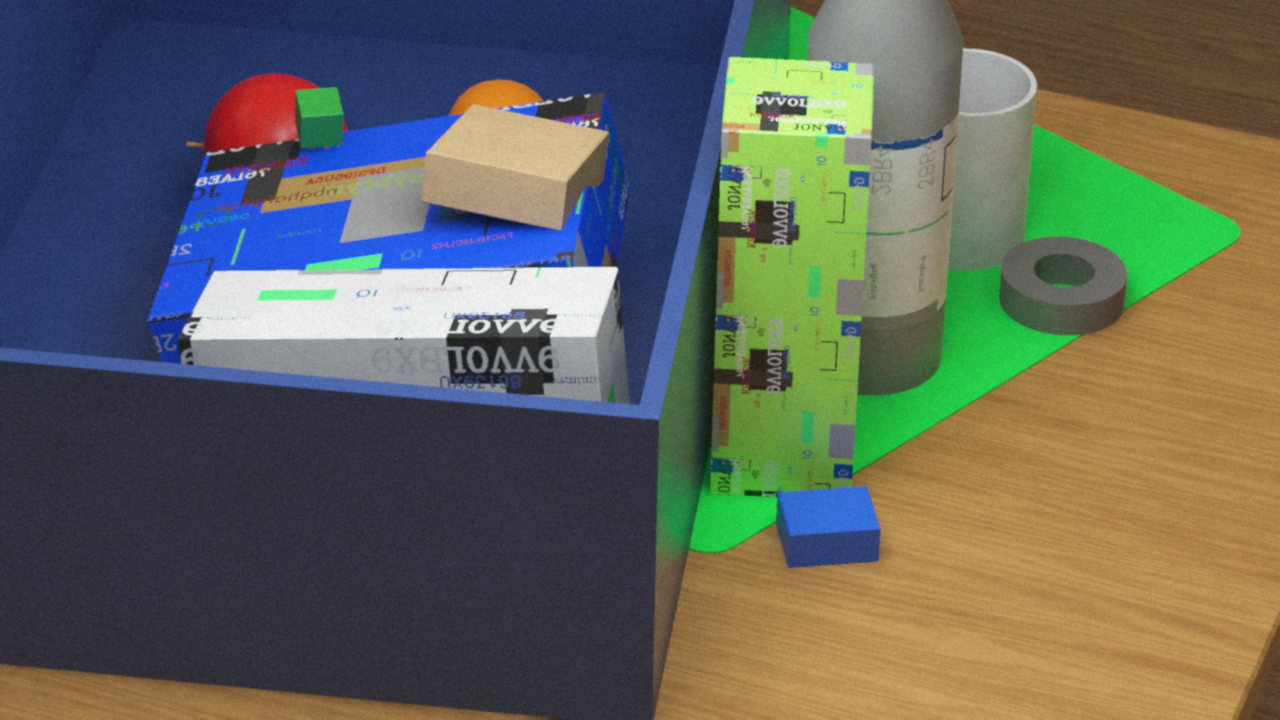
<question>Is pixel column 440, row 108 nearer to the point the photo was taken from than pixel column 861, row 527?</question>
<answer>no</answer>
<question>Is the block at column 828, row 527 nearer to the point the photo was taken from than pixel column 439, row 40?</question>
<answer>yes</answer>
<question>Is pixel column 76, row 135 nearer to the point the photo was taken from than pixel column 285, row 591?</question>
<answer>no</answer>
<question>Is pixel column 693, row 146 nearer to the point the photo was taken from than the box at column 514, row 166?</question>
<answer>no</answer>
<question>What depth does the camera see pixel column 1124, row 275 at, in meters?</question>
<answer>2.13</answer>
